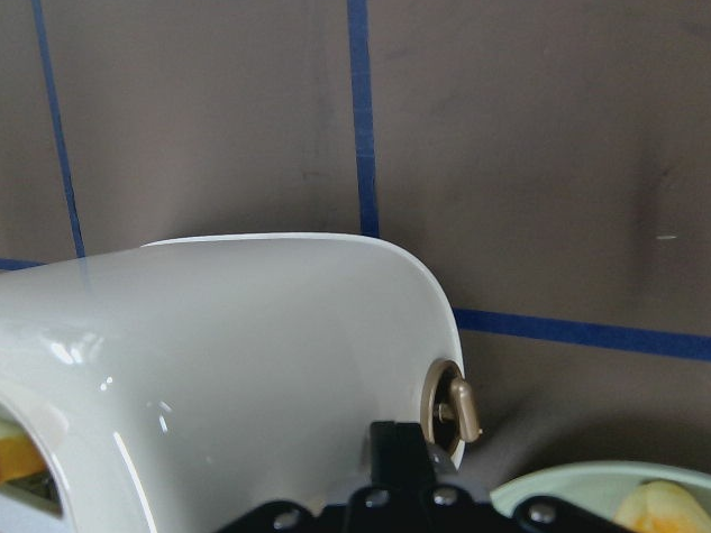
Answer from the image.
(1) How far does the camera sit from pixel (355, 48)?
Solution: 238 millimetres
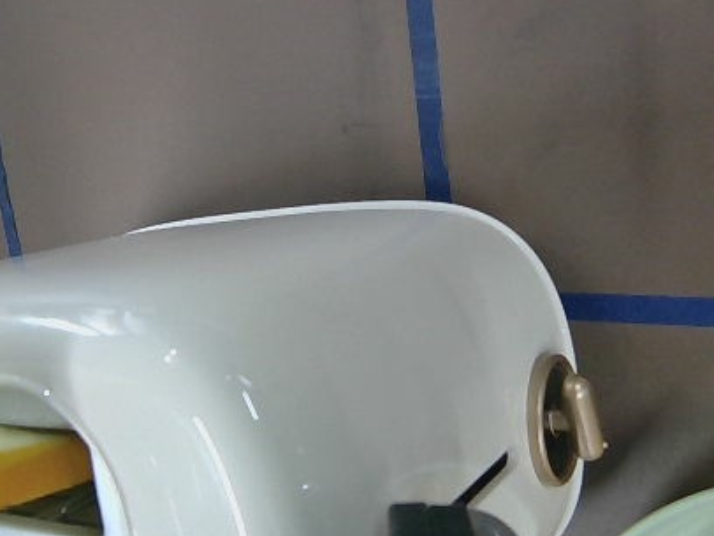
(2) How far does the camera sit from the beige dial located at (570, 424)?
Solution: 241 millimetres
